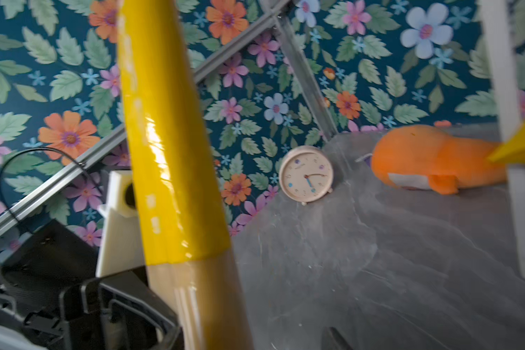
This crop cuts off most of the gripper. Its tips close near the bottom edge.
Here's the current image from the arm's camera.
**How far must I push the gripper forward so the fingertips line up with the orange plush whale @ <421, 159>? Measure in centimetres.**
30.0 cm

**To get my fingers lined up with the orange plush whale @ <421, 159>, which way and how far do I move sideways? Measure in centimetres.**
right: 27.4 cm

